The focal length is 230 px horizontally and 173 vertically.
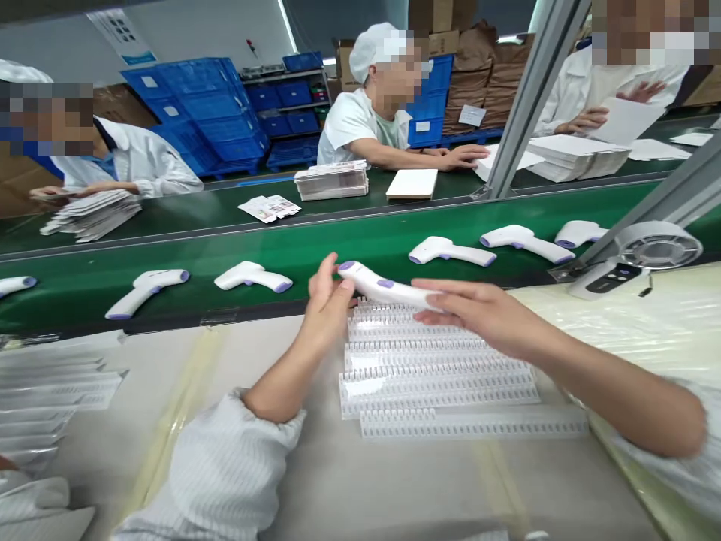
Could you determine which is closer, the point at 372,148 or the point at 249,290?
the point at 249,290

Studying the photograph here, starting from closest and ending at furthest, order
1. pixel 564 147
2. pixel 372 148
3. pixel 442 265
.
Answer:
pixel 442 265 < pixel 564 147 < pixel 372 148

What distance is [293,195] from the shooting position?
74.7 cm

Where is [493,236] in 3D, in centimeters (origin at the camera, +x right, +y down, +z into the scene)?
(26.5, -9.0, 45.1)

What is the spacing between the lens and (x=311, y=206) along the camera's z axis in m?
0.680

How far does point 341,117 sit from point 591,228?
0.840 meters

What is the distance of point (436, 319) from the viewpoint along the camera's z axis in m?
0.268

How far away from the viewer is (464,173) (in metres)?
0.773

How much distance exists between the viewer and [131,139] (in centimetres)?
85.7

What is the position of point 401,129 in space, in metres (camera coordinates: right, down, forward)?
(0.174, -0.778, 0.944)

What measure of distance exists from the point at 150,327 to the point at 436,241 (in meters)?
0.565

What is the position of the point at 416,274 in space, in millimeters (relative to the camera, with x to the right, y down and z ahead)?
(119, 11, 491)

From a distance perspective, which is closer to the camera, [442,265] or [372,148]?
[442,265]

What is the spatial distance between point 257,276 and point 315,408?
31.0 centimetres

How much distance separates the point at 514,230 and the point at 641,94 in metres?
0.864

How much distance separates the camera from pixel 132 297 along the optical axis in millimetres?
477

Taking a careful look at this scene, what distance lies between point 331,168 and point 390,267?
0.415 meters

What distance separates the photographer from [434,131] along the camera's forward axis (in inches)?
95.06

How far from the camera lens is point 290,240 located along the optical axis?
588 millimetres

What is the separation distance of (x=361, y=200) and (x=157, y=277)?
54.5 centimetres

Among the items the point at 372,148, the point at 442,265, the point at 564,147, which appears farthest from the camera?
the point at 372,148

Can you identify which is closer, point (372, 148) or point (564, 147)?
point (564, 147)

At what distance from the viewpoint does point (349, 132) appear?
0.775 m
